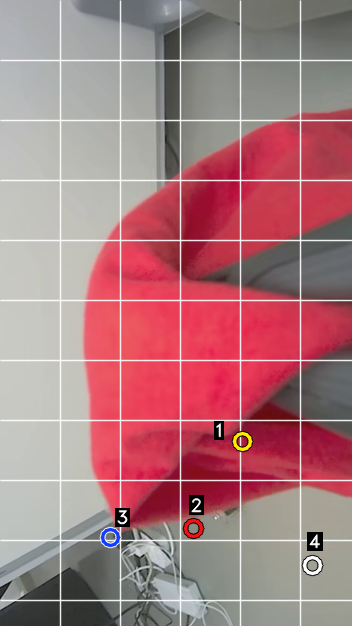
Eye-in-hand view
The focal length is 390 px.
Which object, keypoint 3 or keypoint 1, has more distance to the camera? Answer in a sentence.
Keypoint 3 is further away.
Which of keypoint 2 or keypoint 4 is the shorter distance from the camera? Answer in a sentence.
It's keypoint 4.
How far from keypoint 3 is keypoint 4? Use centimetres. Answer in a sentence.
It's about 101.3 cm.
